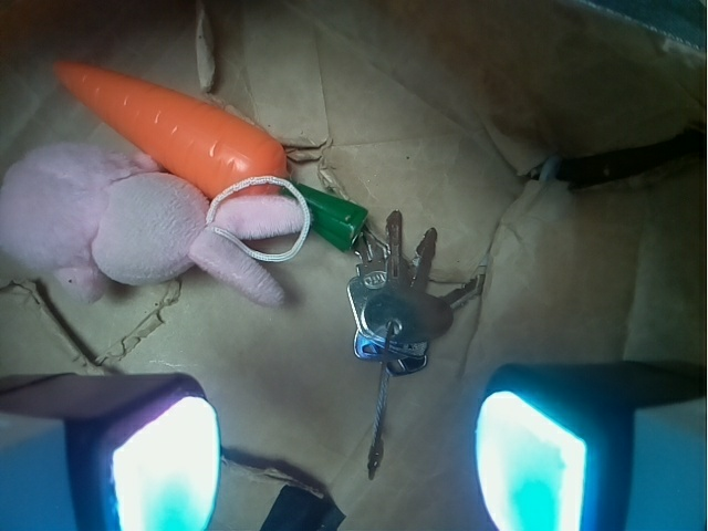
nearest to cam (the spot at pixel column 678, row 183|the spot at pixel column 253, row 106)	the spot at pixel column 678, row 183
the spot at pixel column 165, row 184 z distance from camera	0.109 m
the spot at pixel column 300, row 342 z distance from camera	0.137 m
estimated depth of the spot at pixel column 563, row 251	0.120 m
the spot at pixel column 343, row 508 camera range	0.132 m
